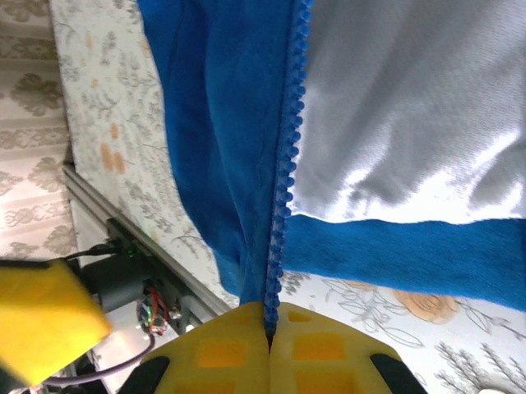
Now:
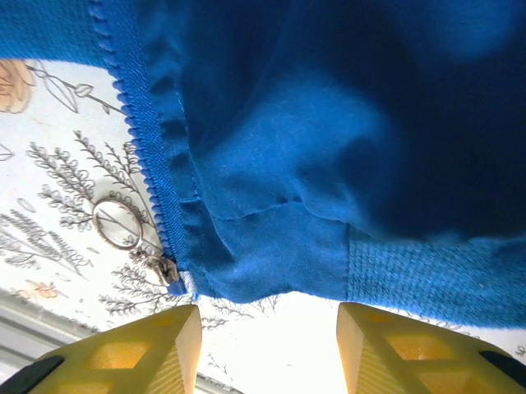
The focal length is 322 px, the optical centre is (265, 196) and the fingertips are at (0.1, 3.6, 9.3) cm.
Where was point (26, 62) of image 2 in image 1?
[456, 299]
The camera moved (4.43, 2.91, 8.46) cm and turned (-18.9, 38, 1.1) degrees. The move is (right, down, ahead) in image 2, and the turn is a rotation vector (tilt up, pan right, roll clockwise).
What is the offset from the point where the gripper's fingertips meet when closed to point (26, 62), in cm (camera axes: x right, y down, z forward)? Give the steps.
In image 1: (456, 299)
Lens distortion: small
Corrected for the turn = (456, 299) rotated by (18.9, -38, -1.1) degrees = (220, 179)
Shift in x = 220 - 26 = 194 px
Pixels from centre = 220 - 265 = -45 px
Depth = (focal length · move right - pixels from centre · move ahead) / shift = (322 · 4.43 - (-45) · 8.46) / 194 = (1426.46 - (-380.7)) / 194 = 1807.16 / 194 = 9.3 cm
Right of the camera = (x - centre x) · depth / focal length = (26 - 265) · 9.3 / 322 = -6.9 cm
Down from the camera = (y - centre y) · depth / focal length = (62 - 196) · 9.3 / 322 = -3.9 cm
From the fingertips = (right, down, depth) - fingertips = (-6.9, -3.9, 9.3) - (0.1, 3.6, 9.3) = (-7.0, -7.5, 0.0) cm
Is that point where the fingertips would close? no
